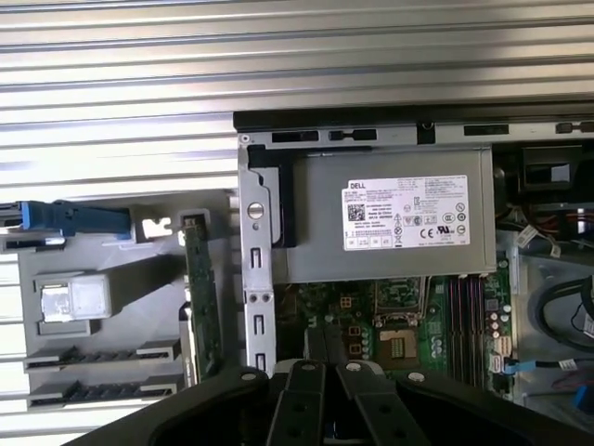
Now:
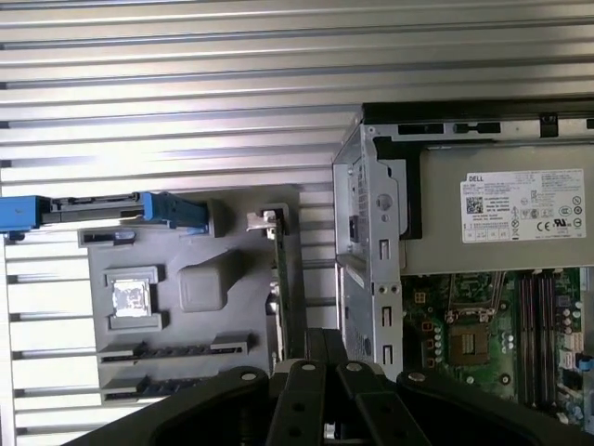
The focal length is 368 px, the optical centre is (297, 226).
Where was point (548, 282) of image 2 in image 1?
[476, 286]
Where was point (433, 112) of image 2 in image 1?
[309, 120]
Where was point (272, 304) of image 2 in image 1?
[186, 309]
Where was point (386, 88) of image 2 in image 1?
[315, 92]
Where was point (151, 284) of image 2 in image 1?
hidden
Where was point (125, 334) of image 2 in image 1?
[55, 340]
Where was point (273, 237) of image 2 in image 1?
[184, 243]
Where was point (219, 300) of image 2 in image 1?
[110, 306]
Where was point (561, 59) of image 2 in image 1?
[489, 62]
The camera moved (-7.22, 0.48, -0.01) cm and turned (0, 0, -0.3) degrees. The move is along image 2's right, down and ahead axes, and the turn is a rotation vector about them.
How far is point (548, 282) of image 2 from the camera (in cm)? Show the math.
Match in image 1: (476, 286)
Lens distortion: small
Corrected for the turn = (476, 286) rotated by (0, 0, 0.3) degrees = (476, 287)
Shift in x = 476 − 548 = -72 px
Pixels from centre = 476 − 297 = 179 px
Depth = (focal length × move right − pixels from centre × move ahead) ÷ shift = (368 × (-7.22) − 179 × (-0.01)) ÷ (-72) = (-2656.96 − (-1.79)) ÷ (-72) = -2655.17 ÷ (-72) = 36.9 cm
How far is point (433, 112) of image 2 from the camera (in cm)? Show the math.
Match in image 1: (309, 120)
Lens distortion: small
Corrected for the turn = (309, 120) rotated by (0, 0, 0.3) degrees = (310, 120)
Shift in x = 310 − 433 = -123 px
Pixels from centre = 310 − 297 = 13 px
Depth = (focal length × move right − pixels from centre × move ahead) ÷ shift = (368 × (-7.22) − 13 × (-0.01)) ÷ (-123) = (-2656.96 − (-0.13)) ÷ (-123) = -2656.83 ÷ (-123) = 21.6 cm
